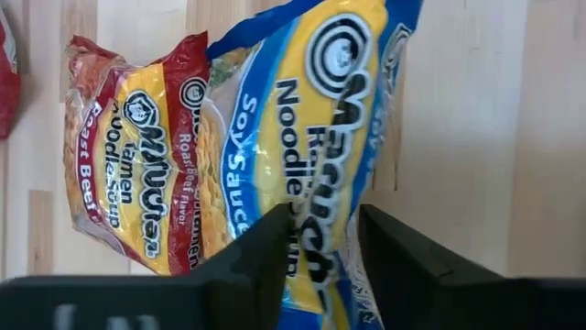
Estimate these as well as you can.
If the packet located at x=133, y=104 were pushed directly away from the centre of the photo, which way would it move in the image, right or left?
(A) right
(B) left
B
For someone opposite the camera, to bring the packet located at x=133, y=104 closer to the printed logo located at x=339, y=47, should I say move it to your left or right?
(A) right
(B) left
B
